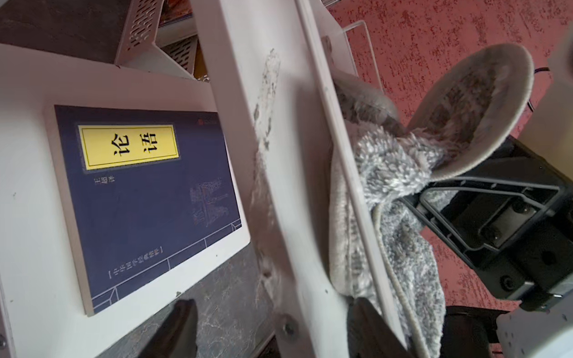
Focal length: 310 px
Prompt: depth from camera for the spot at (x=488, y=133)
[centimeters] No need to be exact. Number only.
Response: 14

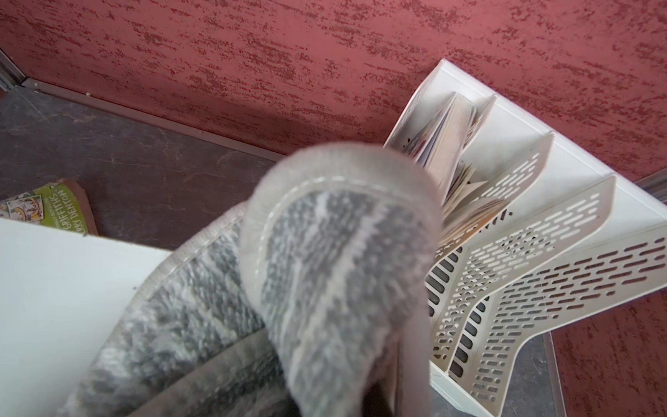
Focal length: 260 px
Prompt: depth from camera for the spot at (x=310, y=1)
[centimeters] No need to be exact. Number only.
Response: 31

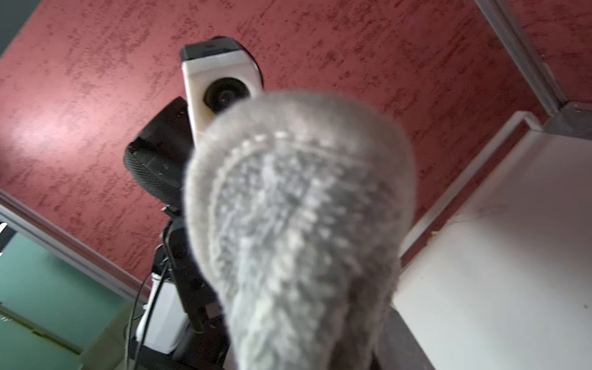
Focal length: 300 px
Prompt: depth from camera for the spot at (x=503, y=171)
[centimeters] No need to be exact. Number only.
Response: 27

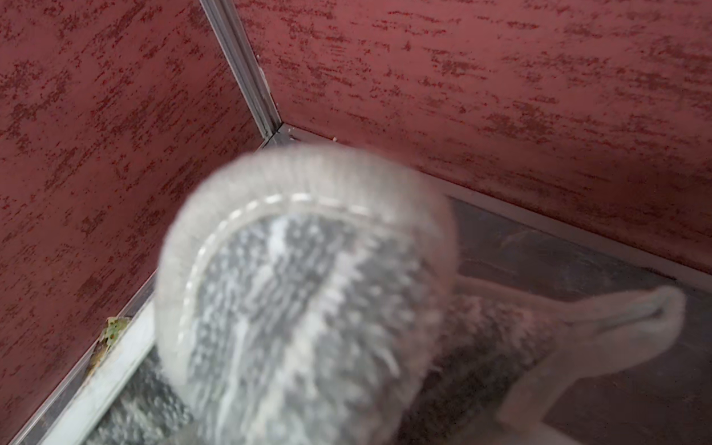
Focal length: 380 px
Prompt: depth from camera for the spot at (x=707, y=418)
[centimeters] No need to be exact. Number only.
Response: 40

